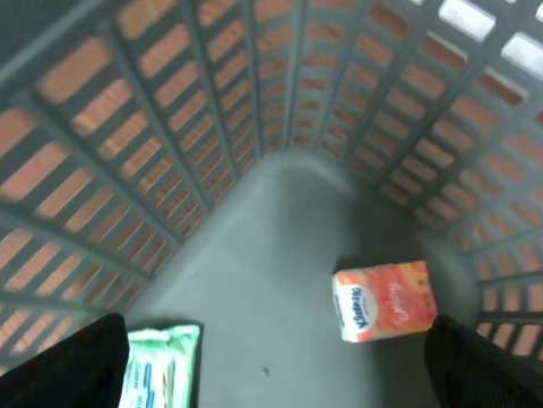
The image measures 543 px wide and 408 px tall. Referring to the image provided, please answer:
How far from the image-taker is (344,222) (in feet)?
1.070

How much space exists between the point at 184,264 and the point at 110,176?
0.142 meters

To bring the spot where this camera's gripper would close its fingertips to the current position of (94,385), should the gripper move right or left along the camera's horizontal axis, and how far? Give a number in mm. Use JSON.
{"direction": "left", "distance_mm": 40}

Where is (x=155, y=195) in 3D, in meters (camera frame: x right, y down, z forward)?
(-0.071, -0.005, 0.224)

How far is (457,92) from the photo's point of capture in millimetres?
205

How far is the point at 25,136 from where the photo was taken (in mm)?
129

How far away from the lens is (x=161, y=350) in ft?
0.881

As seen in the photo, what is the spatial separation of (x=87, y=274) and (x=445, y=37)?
235mm

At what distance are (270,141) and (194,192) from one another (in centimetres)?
8.7

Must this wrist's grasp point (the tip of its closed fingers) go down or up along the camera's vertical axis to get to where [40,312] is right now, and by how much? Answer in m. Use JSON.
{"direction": "down", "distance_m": 0.024}

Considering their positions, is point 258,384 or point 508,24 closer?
point 508,24

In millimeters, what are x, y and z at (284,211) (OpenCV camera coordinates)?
(11, 6, 326)

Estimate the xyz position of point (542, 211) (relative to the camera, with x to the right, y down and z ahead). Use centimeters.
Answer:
(16.9, 0.5, 22.5)

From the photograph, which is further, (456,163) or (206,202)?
(206,202)

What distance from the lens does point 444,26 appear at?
0.602 ft

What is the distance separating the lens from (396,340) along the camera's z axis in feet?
0.968

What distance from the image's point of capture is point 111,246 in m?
0.217

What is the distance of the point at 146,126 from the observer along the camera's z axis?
17.9 centimetres

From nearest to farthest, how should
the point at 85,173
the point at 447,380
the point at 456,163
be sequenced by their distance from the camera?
the point at 447,380 < the point at 85,173 < the point at 456,163

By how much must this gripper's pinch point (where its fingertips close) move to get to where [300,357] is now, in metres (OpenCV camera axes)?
(0.023, 0.088, 0.196)

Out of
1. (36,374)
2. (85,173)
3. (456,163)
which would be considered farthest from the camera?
(456,163)

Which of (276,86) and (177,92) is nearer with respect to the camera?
(177,92)

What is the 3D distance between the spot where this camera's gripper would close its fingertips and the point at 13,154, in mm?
109

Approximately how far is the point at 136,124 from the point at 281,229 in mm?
176

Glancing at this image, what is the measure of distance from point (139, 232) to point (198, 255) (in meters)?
0.082

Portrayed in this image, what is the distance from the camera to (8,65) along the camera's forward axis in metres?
0.110

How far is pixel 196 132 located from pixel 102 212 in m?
0.070
